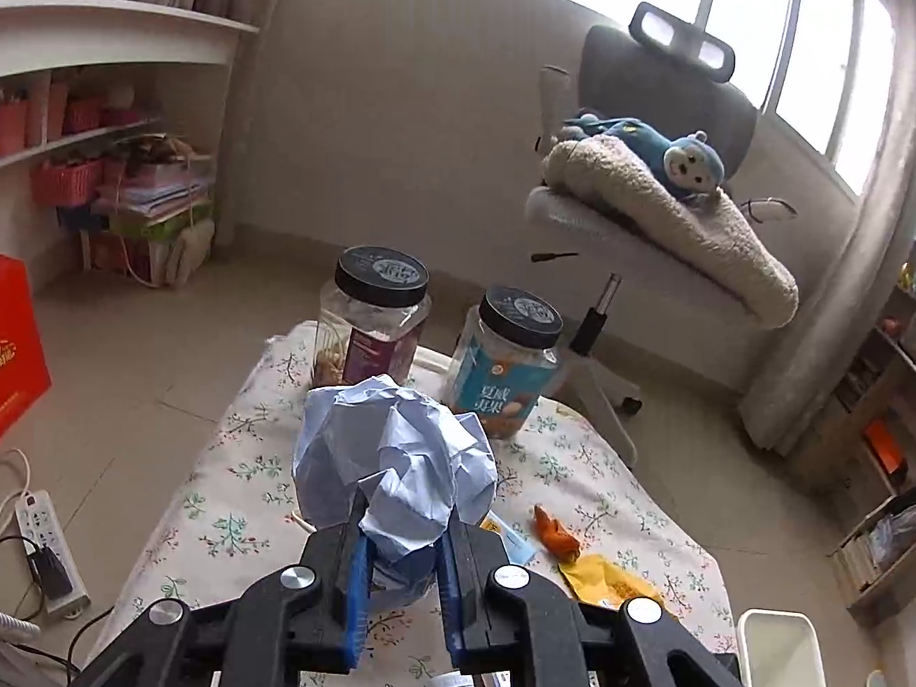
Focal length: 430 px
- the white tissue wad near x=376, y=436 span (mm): 60
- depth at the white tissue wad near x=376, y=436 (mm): 117
